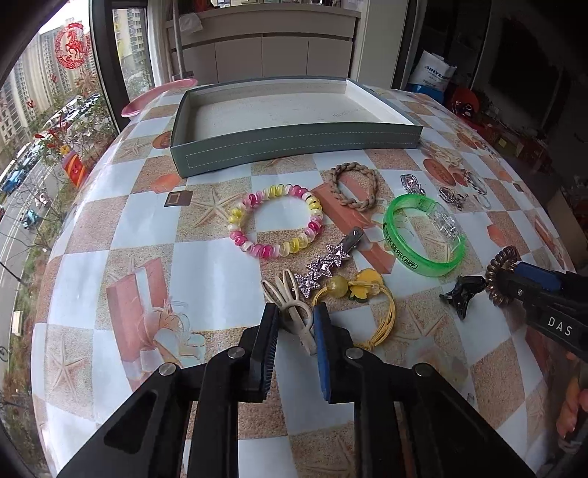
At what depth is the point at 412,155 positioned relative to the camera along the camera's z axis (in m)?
0.240

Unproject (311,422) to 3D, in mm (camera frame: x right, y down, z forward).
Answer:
(8, 90, 95)

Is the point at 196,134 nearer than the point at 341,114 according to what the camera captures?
Yes

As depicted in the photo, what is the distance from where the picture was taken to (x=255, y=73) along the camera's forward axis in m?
1.110

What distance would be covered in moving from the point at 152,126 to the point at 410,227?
0.367 meters

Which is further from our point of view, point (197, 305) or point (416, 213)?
point (416, 213)

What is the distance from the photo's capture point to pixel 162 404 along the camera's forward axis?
4.7 cm

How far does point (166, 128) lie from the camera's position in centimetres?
25.1

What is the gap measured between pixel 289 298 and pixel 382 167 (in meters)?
0.174

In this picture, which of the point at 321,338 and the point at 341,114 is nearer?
the point at 321,338

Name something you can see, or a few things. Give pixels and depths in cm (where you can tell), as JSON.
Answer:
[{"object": "cream rabbit-ear hair clip", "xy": [294, 305], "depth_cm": 13.0}, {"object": "pink basin", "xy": [144, 99], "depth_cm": 77.7}, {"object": "grey-green tray", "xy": [294, 141], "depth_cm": 20.1}, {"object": "braided tie", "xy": [355, 185]}, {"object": "yellow flower hair tie", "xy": [362, 298]}, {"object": "star clip", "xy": [327, 264], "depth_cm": 14.2}]

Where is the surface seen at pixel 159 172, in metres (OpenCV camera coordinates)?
(-0.142, -0.081, 0.195)

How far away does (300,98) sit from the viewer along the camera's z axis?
312 mm

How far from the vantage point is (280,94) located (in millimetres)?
323

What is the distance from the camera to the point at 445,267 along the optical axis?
0.448 ft

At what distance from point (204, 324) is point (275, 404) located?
2.42 inches

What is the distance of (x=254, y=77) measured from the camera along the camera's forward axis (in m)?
1.132

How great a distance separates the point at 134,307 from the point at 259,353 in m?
0.102
